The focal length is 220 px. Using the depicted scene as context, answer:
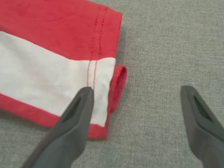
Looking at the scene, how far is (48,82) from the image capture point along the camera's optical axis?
135 mm

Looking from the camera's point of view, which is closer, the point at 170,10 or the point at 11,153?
the point at 11,153

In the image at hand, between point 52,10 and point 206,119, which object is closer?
point 206,119

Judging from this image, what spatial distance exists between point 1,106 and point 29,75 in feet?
0.076

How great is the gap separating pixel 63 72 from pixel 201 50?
0.344 feet

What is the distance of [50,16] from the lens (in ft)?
0.506

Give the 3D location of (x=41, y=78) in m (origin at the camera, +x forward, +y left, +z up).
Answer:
(0.135, 0.042, 0.003)

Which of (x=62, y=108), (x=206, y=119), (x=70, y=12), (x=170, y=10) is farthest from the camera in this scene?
(x=170, y=10)

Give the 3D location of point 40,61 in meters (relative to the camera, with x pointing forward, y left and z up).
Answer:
(0.137, 0.043, 0.014)

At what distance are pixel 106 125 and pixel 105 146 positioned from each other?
0.013 m

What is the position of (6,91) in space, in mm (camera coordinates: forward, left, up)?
(129, 60, -4)

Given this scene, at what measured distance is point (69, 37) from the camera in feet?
0.485

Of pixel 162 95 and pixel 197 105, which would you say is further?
pixel 162 95

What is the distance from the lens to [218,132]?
76 mm

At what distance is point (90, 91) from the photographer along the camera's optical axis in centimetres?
10.2

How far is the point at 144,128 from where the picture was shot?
0.446 ft

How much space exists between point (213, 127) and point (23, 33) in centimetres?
12.0

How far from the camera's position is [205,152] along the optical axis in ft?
0.256

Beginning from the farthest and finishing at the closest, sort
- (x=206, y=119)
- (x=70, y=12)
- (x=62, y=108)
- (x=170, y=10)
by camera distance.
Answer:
(x=170, y=10) > (x=70, y=12) > (x=62, y=108) > (x=206, y=119)

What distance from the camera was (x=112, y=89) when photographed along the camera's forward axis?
0.135 metres

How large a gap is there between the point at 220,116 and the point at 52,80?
107mm

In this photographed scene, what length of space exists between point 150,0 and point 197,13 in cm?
4.7

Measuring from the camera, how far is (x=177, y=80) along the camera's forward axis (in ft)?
0.499
